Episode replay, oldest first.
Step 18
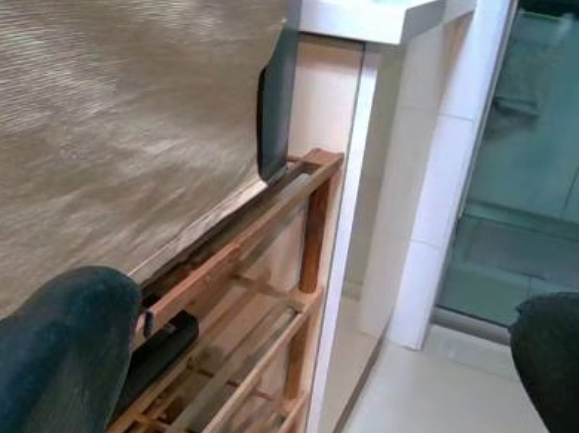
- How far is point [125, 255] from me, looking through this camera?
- 35.3 centimeters.
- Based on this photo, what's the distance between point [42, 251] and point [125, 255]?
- 7.4 centimeters.
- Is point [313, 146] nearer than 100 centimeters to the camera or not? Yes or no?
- Yes.
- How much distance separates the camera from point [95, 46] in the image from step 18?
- 28.2 centimeters.
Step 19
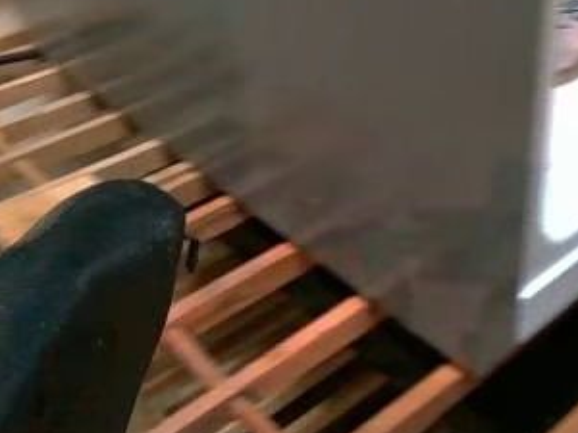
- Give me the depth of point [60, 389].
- 6.9 centimeters.
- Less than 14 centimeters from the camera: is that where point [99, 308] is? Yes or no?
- Yes.
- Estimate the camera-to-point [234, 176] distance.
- 36.6 centimeters.
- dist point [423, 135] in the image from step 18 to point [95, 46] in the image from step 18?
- 78.3 centimeters.
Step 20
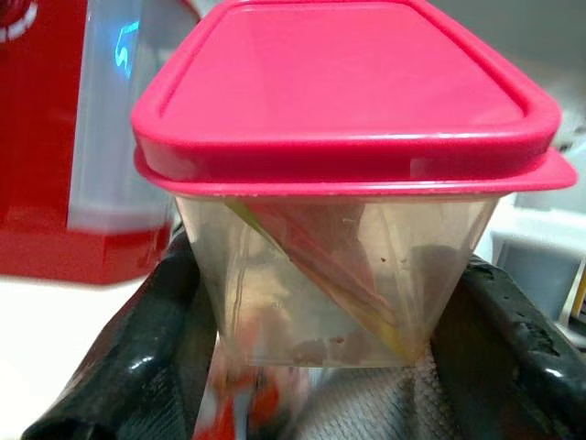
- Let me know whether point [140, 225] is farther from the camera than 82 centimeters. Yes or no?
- No.
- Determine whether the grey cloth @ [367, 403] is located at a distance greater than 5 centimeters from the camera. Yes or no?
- Yes.
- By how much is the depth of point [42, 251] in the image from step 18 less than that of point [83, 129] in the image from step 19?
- 15.3 centimeters.
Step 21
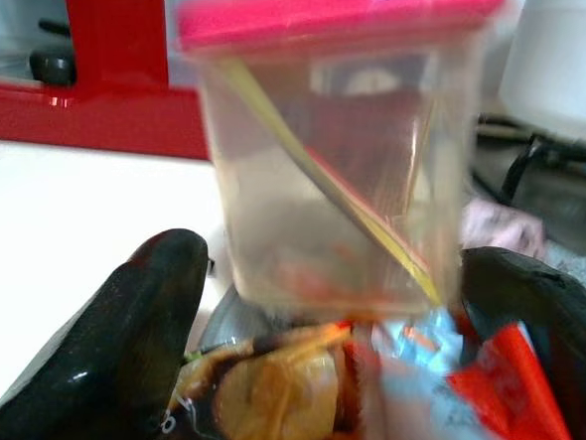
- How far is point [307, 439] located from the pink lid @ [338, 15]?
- 7.7 centimeters.
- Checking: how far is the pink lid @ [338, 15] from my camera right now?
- 6.5 centimeters.
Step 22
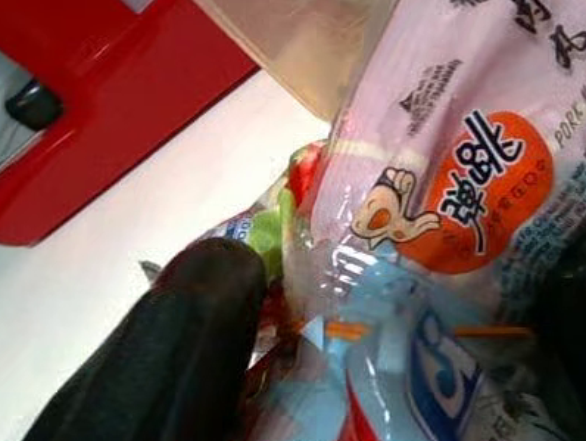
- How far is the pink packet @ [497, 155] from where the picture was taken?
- 8.6 centimeters.
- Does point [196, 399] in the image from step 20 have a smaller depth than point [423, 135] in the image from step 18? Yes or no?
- Yes.
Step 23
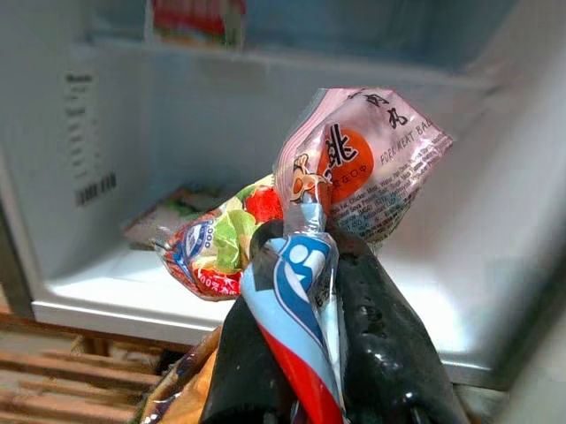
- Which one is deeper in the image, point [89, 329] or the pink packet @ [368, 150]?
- Point [89, 329].
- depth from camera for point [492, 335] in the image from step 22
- 8.5 centimeters.
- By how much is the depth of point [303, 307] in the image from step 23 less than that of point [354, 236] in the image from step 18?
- 70.0 centimeters.
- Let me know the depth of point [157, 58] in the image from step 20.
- 32.3 centimeters.
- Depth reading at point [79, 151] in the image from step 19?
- 43.3 centimeters.
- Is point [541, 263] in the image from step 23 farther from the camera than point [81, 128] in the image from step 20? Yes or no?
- No.
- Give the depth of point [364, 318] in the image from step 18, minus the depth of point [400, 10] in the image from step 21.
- 91.0 centimeters.
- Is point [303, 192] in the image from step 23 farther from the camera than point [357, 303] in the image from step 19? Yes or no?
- No.
